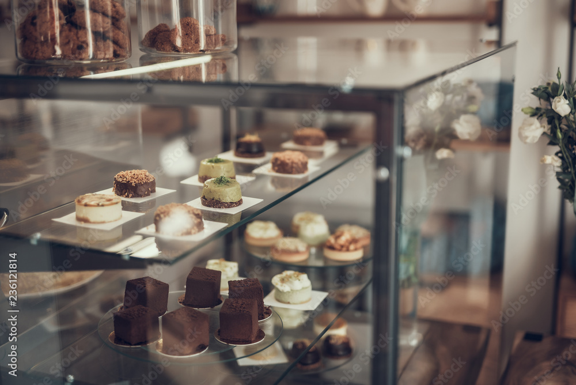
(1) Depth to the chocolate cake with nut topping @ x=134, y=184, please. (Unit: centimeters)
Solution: 129.3 centimeters
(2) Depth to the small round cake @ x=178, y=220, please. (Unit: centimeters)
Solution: 115.2 centimeters
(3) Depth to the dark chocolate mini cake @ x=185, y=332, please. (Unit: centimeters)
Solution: 127.8 centimeters
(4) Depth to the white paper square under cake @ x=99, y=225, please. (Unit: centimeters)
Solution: 118.2 centimeters
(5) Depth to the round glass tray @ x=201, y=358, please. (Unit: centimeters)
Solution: 128.7 centimeters
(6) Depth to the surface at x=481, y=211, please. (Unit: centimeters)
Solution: 190.7 centimeters
